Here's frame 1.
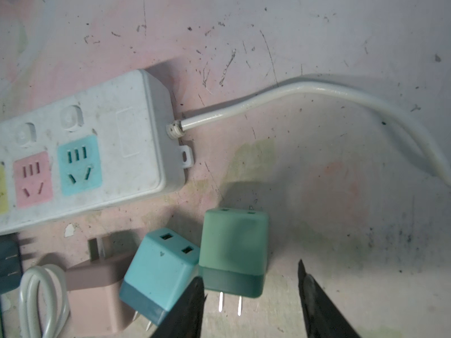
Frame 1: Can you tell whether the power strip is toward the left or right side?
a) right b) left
b) left
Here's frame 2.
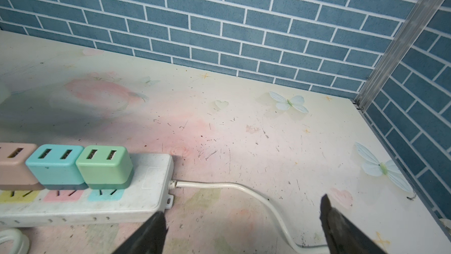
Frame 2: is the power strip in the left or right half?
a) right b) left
b) left
